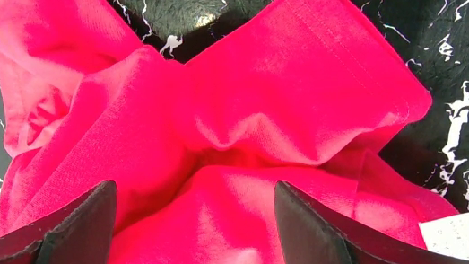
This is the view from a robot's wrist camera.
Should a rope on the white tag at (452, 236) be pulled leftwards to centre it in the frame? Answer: yes
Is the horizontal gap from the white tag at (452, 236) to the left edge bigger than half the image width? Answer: yes
